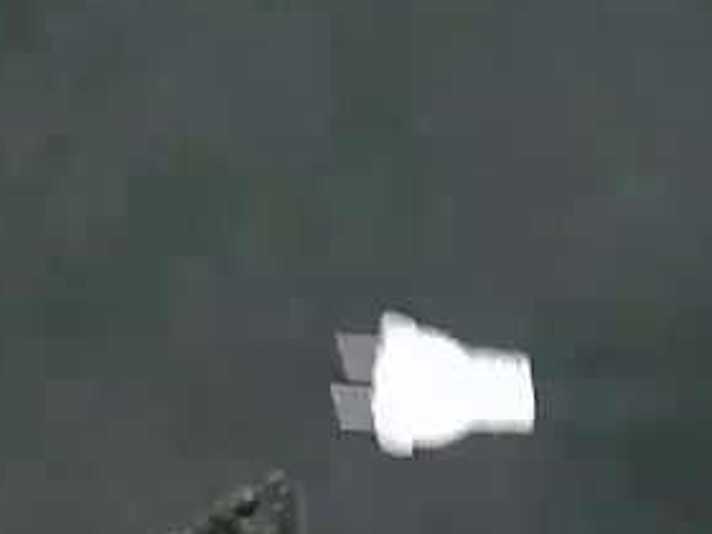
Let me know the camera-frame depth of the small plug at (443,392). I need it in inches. 11.0 inches
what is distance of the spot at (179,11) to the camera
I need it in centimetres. 25.3 centimetres
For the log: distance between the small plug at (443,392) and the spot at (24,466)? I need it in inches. 3.9 inches
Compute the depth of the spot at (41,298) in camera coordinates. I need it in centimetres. 25.4 centimetres
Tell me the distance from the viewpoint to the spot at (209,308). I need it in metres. 0.263 metres
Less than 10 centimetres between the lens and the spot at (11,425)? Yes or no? no
